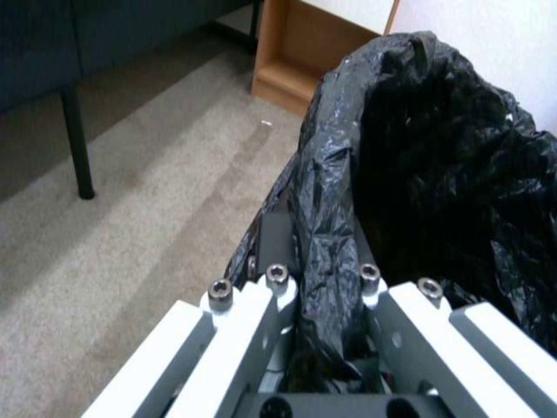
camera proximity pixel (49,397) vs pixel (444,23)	Pixel (49,397).
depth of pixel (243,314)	0.078 m.
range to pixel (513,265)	0.205 m.
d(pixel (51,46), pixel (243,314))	0.481 m.
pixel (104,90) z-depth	0.829 m.
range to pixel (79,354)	0.393 m.
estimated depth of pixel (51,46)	0.393 m.
